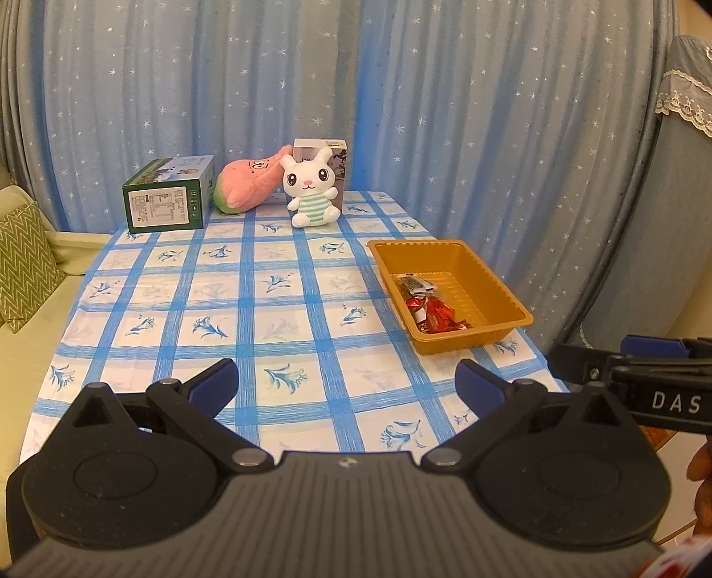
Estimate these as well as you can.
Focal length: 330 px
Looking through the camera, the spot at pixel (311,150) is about 780 millimetres away.
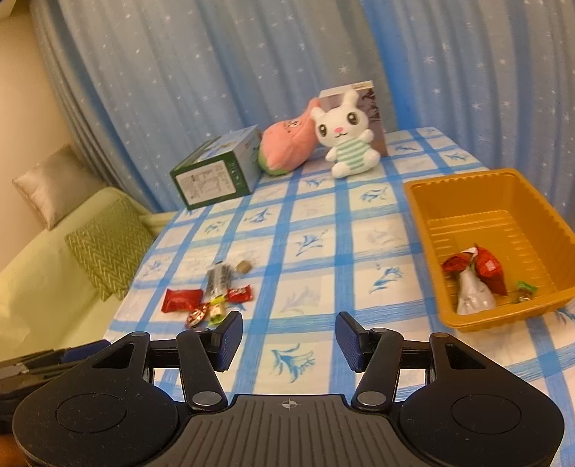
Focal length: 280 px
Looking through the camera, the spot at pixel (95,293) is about 1181 millimetres away.
